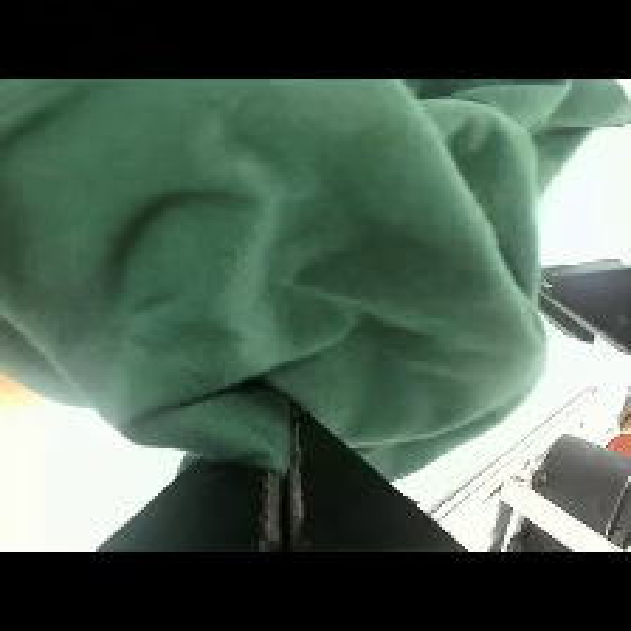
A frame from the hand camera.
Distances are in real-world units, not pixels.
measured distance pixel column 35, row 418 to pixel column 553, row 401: 53.7 cm.
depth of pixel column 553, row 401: 62.9 cm.
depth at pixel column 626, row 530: 58.8 cm.
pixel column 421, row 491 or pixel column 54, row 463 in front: Pixel column 54, row 463.
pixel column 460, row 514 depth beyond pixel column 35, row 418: 32.7 cm.
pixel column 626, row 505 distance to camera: 58.9 cm.
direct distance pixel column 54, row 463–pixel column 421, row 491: 29.7 cm.
